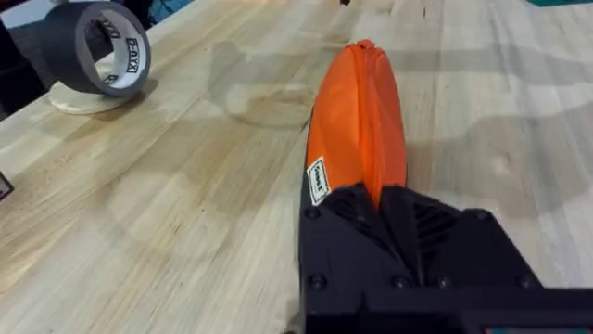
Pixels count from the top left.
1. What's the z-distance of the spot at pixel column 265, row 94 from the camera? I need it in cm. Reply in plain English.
It's about 41.7 cm away.
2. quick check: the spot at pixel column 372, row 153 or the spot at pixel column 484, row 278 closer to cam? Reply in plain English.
Looks like the spot at pixel column 484, row 278.
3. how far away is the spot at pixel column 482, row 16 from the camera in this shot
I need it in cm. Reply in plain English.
About 61.0 cm.
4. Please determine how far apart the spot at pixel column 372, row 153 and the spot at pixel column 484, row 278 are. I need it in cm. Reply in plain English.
The distance is about 11.5 cm.
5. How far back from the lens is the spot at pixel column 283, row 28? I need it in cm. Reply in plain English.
Looks like 55.9 cm.
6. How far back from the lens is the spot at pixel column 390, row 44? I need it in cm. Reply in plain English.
About 52.2 cm from the camera.
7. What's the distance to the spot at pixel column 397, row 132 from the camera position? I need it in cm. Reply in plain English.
Roughly 23.8 cm from the viewpoint.
